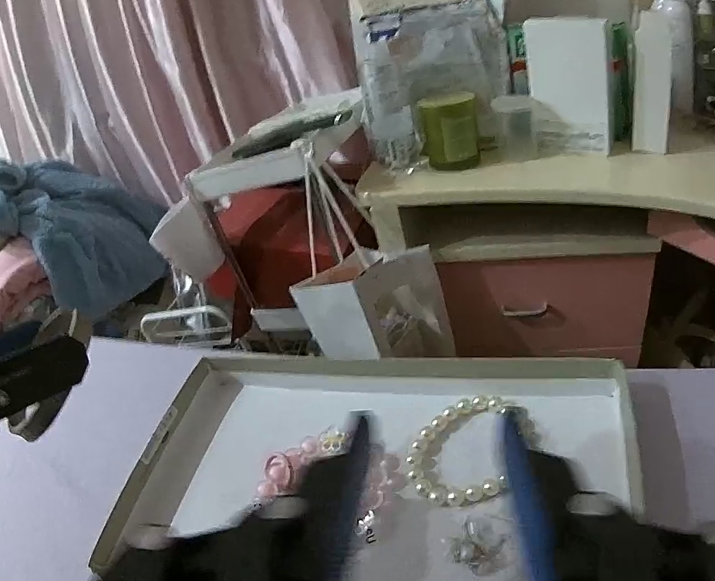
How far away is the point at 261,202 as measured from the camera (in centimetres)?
74.9

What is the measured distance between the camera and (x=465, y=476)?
21.8cm

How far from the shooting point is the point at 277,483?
244 millimetres

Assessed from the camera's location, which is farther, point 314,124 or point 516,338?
point 516,338

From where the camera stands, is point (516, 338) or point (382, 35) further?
point (516, 338)

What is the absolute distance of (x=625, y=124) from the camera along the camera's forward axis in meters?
0.506

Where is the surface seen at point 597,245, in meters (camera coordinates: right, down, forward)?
(0.312, -0.062, 0.521)

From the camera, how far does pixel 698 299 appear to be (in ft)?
2.142

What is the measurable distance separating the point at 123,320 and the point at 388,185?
32.00 inches

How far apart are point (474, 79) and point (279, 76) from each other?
51.3 centimetres

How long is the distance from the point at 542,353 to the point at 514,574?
54.0 centimetres

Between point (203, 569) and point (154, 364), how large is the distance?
36.5cm

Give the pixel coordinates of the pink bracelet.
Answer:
(293, 462)

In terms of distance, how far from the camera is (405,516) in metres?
0.210

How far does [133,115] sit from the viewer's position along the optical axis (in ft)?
3.195

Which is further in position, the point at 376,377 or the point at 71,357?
the point at 376,377

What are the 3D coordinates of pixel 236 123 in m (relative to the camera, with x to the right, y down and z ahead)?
(-0.281, -0.369, 0.922)

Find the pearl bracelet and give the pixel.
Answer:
(430, 475)

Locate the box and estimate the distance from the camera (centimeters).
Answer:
(632, 441), 18.1 centimeters

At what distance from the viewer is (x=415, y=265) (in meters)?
0.577
